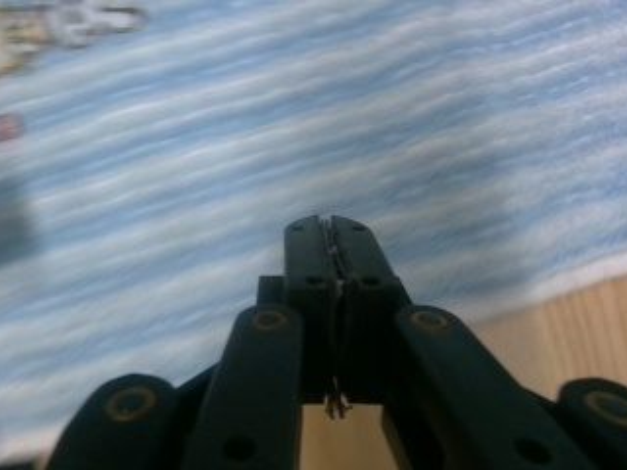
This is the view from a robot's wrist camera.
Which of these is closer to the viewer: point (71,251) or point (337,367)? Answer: It's point (337,367).
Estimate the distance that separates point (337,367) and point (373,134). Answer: Roughly 8.2 cm.
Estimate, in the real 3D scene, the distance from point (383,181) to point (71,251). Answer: 10.1 cm or so.
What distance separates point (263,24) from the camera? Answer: 13.4 cm from the camera.
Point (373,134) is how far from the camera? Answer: It's about 13.9 cm away.
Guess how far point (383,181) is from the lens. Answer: 13.9 cm, roughly.
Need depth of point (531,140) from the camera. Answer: Its depth is about 14.5 cm.
